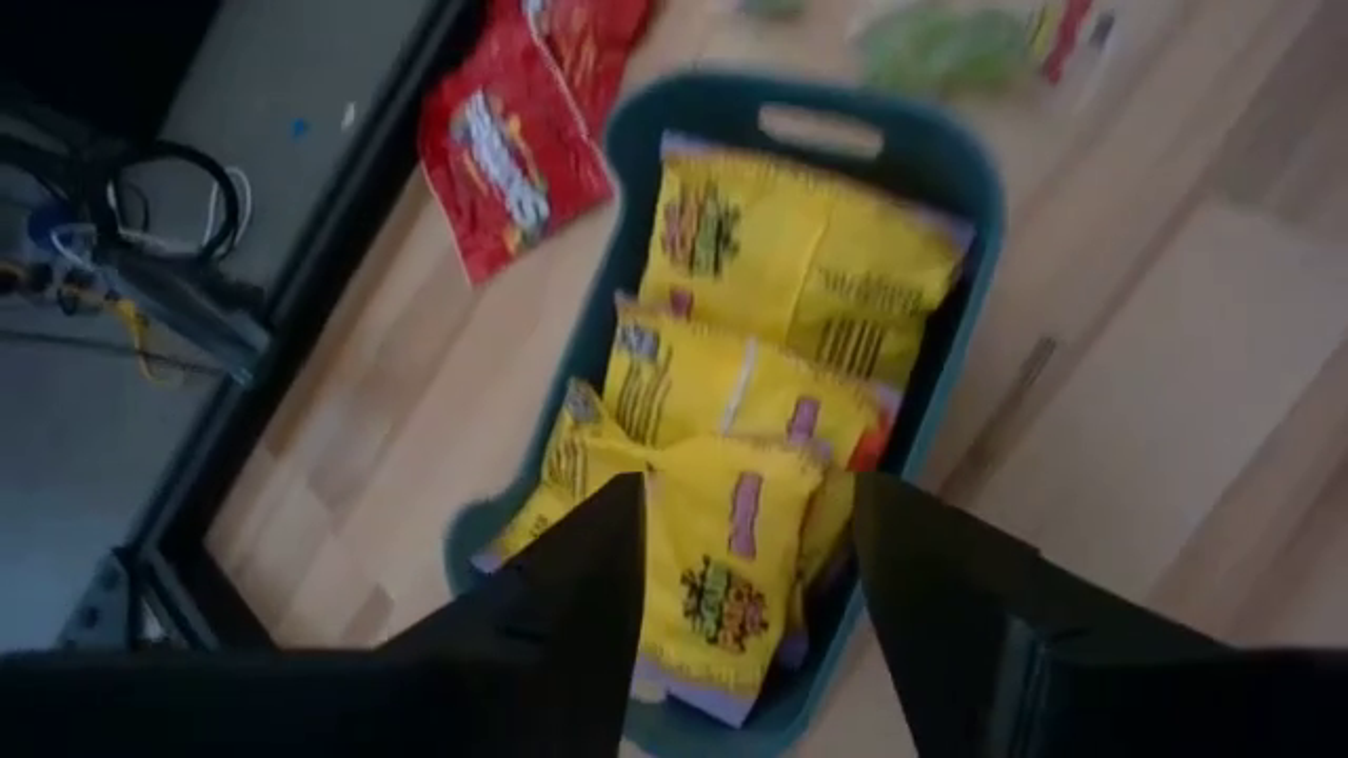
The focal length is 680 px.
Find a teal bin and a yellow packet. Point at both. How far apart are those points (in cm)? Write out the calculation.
Teal bin: at (934, 167), depth ≈ 15.3 cm
Yellow packet: at (731, 485), depth ≈ 15.6 cm
Offset across the image ≈ 8.5 cm
Depth offset = 15.6 − 15.3 = 0.3 cm
Total distance = √(offset across the image² + depth offset²) = √(8.5² + 0.3²) = 8.5 cm
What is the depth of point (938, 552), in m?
0.076
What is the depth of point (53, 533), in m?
1.848
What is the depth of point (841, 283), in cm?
16.4
